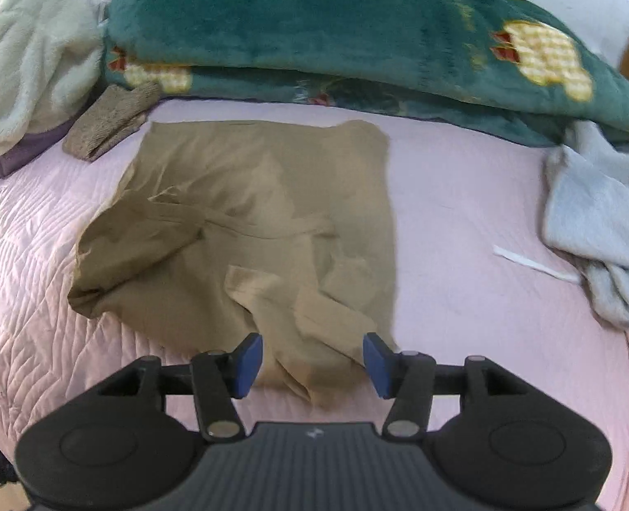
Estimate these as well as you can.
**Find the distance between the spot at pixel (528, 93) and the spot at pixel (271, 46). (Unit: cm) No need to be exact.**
49 cm.

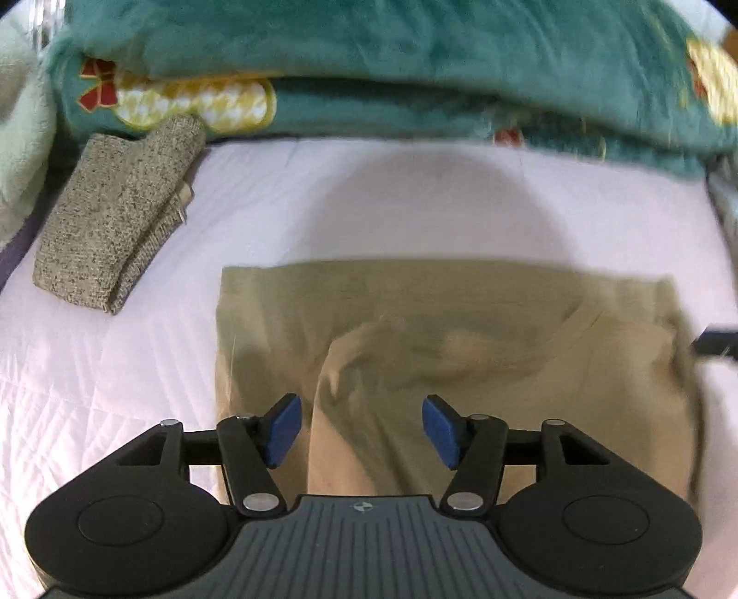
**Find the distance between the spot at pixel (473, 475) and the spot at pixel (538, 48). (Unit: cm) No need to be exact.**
37 cm.

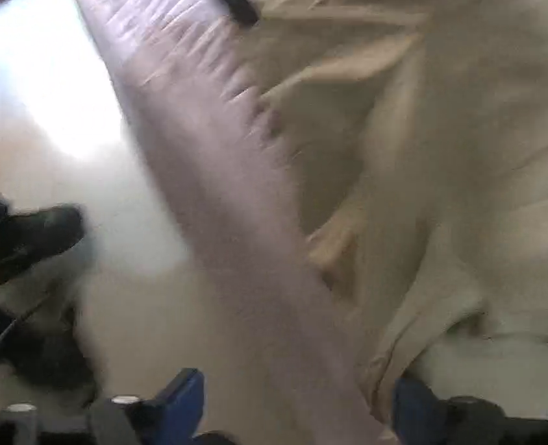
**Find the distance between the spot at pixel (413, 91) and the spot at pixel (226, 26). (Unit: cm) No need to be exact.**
17 cm.

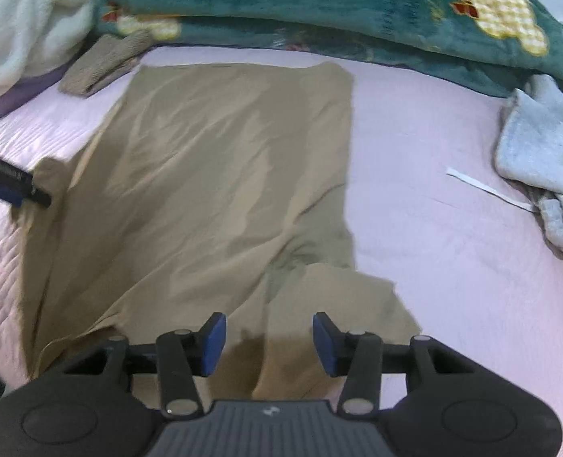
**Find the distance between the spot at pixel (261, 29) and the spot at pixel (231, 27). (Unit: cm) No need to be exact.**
7 cm.

